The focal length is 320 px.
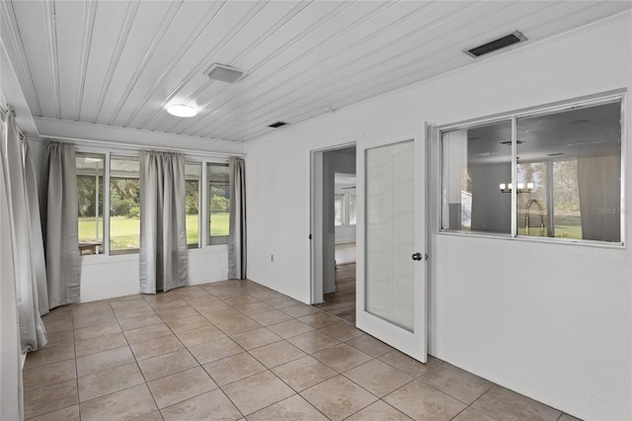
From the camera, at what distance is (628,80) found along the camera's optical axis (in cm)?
199

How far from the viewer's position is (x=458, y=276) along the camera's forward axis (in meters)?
2.88

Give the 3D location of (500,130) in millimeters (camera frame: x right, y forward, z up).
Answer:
(1546, 2719, 667)

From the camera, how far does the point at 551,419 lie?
85.9 inches

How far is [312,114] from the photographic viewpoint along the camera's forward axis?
4285 mm

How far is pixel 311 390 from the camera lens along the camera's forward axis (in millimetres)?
2539

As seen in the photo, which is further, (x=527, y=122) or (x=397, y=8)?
(x=527, y=122)

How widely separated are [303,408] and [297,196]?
3.02 meters

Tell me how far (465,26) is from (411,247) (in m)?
1.91

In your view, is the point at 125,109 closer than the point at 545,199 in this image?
No

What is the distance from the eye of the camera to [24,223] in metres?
3.01

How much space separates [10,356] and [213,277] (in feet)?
13.2

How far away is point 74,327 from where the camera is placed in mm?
3834

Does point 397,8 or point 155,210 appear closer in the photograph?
point 397,8

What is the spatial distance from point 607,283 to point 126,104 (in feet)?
15.9

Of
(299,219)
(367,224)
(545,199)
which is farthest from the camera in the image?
(299,219)

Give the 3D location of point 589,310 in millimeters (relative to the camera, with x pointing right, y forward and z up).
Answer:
(1818, 2156, -667)

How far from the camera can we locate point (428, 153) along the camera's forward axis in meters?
3.03

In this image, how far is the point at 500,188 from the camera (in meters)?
2.73

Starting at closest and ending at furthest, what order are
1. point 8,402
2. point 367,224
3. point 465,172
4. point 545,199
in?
point 8,402 → point 545,199 → point 465,172 → point 367,224

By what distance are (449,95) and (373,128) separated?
912 millimetres

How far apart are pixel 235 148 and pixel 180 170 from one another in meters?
1.17

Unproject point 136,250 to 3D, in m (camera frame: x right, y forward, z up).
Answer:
(-2.97, 5.37, -0.66)
